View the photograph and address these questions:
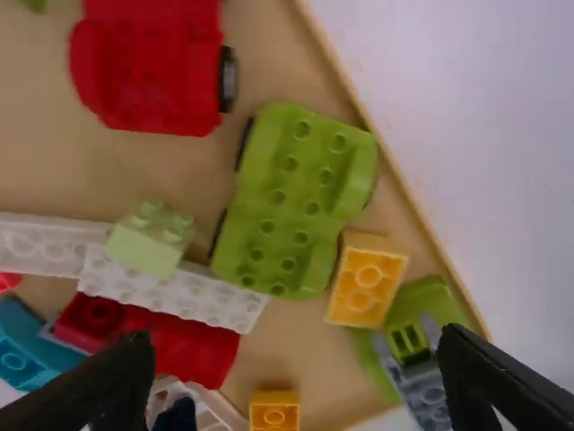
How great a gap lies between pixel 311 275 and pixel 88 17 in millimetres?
138

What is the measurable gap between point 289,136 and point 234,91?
0.104 feet

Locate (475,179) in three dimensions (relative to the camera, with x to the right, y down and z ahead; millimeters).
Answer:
(94, -21, 181)

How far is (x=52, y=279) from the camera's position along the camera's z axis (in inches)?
8.18

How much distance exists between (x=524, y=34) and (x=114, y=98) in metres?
0.176

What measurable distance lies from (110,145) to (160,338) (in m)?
0.108

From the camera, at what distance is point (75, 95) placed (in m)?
0.163

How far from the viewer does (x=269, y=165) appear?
149 millimetres

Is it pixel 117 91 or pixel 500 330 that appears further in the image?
pixel 500 330

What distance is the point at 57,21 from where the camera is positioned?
151 millimetres

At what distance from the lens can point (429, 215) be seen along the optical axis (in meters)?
0.190

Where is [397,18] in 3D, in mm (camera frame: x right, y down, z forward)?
(45, -87, 150)

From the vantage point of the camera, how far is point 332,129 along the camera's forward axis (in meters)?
0.149

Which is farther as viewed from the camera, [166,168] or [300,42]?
[166,168]

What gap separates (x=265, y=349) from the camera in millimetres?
230

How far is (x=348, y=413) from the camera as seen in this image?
25.8 cm

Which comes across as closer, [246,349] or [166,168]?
[166,168]
